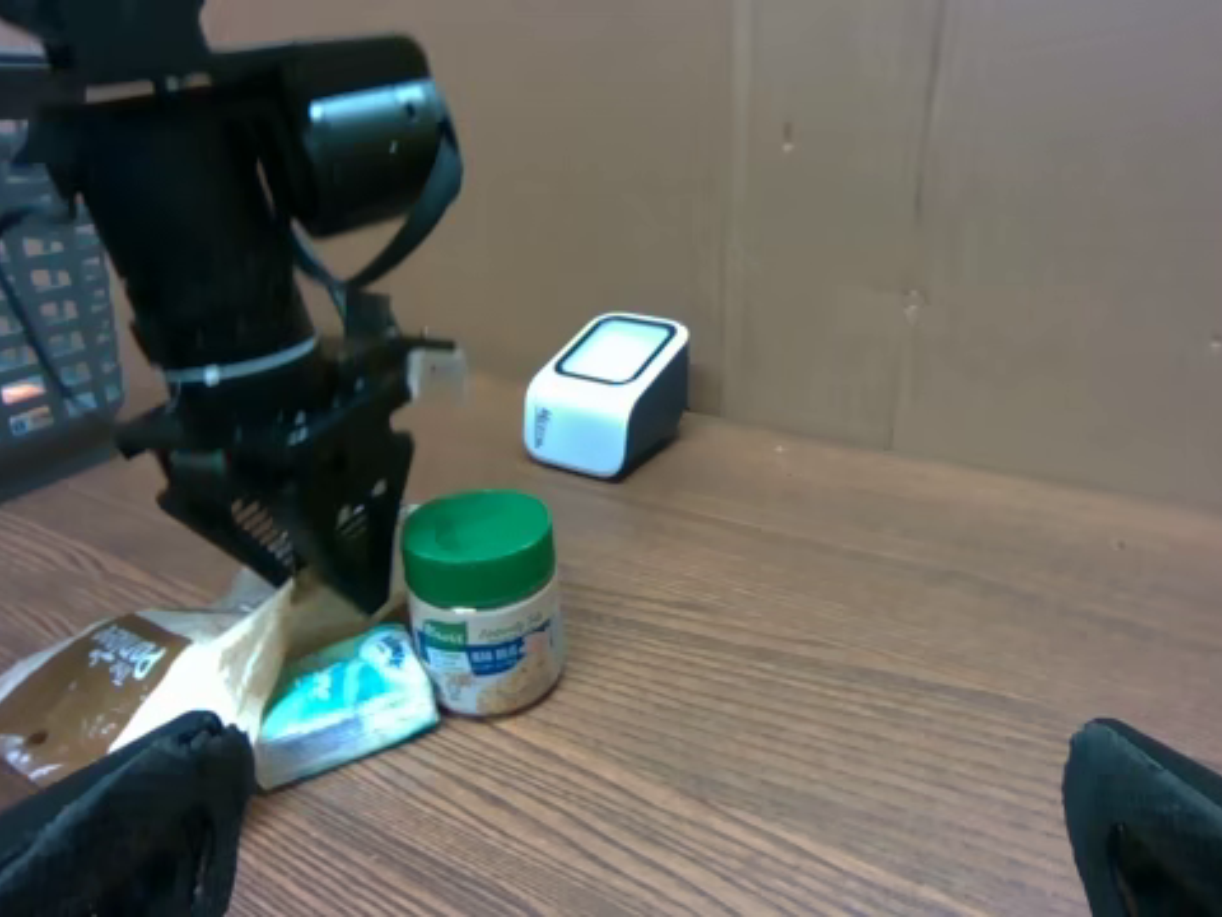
Checking: how far is the jar from my camera right now? A rough figure will do.

about 0.36 m

Please check if the jar's width goes beyond 0.044 m.

yep

I'm curious how long the jar is. A rough figure will do.

about 0.10 m

